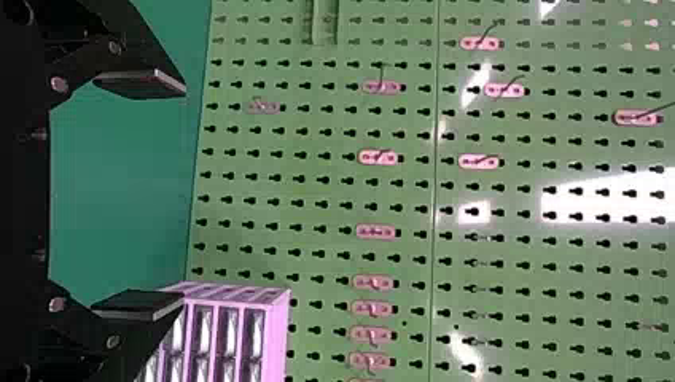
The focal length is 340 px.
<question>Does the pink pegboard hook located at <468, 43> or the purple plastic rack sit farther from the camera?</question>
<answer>pink pegboard hook</answer>
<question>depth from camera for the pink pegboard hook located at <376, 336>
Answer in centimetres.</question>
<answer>66.8</answer>
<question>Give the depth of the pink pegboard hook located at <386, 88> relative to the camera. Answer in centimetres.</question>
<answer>71.5</answer>
